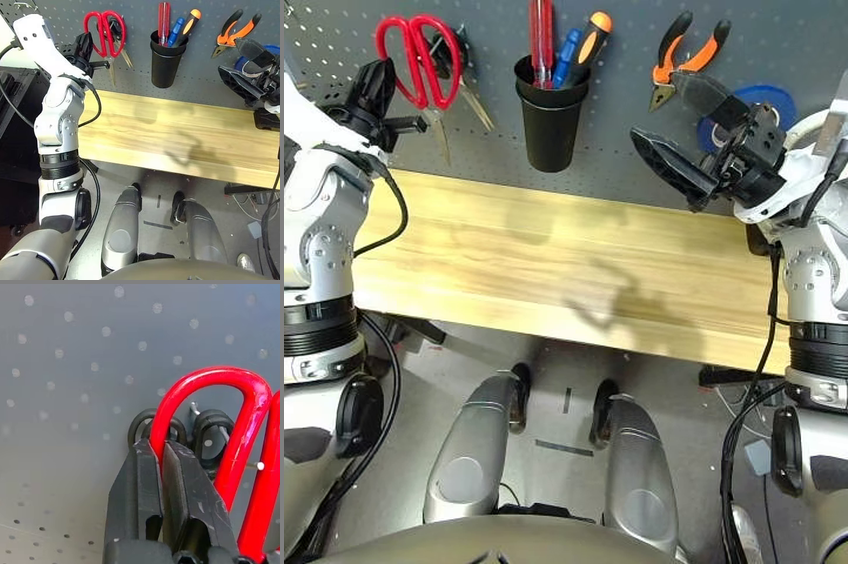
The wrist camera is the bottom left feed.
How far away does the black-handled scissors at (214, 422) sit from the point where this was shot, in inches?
7 inches, roughly.
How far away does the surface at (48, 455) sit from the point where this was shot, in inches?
9 inches, roughly.
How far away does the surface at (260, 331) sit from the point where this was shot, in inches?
7 inches, roughly.
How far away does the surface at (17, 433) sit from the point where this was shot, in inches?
9 inches, roughly.
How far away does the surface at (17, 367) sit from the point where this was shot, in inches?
8 inches, roughly.
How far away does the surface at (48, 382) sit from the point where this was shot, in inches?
8 inches, roughly.
